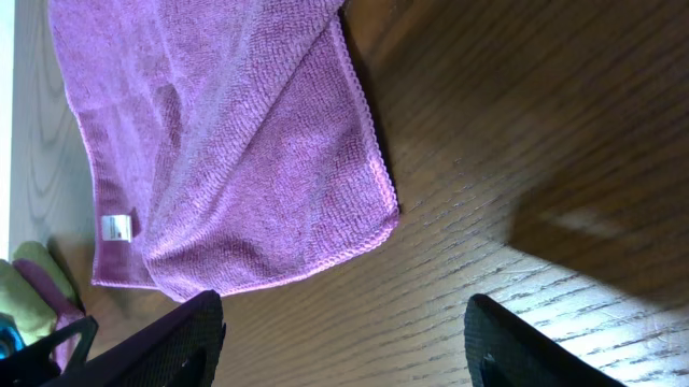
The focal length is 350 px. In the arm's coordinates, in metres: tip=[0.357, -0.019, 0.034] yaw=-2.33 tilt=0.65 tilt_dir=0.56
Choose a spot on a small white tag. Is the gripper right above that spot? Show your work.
Small white tag: pixel (115, 224)
Going straight down, the gripper lands at: (415, 258)
Error right in the picture: about -0.243 m
Error up in the picture: about -0.039 m (measured parallel to the ground, though from here the point appears above the landing spot)
Picture right, in the arm's axes = (cos(yaw), sin(yaw)) = (cos(-2.33), sin(-2.33)) = (-0.688, -0.725)
Picture up, in the arm's axes = (-sin(yaw), cos(yaw)) = (0.725, -0.688)
Move = error right * picture right + error up * picture up = -0.243 * (-0.688, -0.725) + (-0.039) * (0.725, -0.688) = (0.139, 0.203) m
Goal = tip + move = (0.357, -0.019) + (0.139, 0.203) = (0.496, 0.184) m
Length of the move = sqrt(0.139^2 + 0.203^2) = 0.246 m
Lined up (within 0.02 m)? 0.246 >= 0.02, so no
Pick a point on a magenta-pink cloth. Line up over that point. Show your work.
Magenta-pink cloth: pixel (216, 100)
Going straight down, the gripper lands at: (415, 258)
Error right in the picture: about -0.088 m
Error up in the picture: about 0.057 m
Picture right, in the arm's axes = (cos(yaw), sin(yaw)) = (cos(-2.33), sin(-2.33)) = (-0.688, -0.725)
Picture up, in the arm's axes = (-sin(yaw), cos(yaw)) = (0.725, -0.688)
Move = error right * picture right + error up * picture up = -0.088 * (-0.688, -0.725) + 0.057 * (0.725, -0.688) = (0.102, 0.025) m
Goal = tip + move = (0.357, -0.019) + (0.102, 0.025) = (0.459, 0.006) m
Length of the move = sqrt(0.102^2 + 0.025^2) = 0.105 m
Lined up before moving (within 0.02 m)? 0.105 >= 0.02, so no
